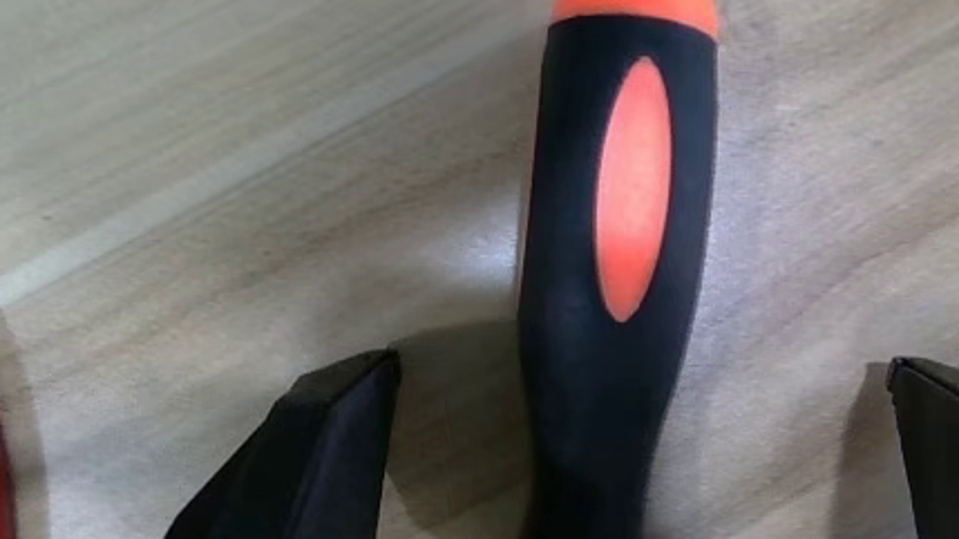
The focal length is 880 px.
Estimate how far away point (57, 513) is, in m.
0.122
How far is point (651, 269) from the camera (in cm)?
10.5
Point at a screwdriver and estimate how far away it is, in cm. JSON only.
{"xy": [624, 142], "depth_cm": 10.3}
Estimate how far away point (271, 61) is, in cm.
12.5
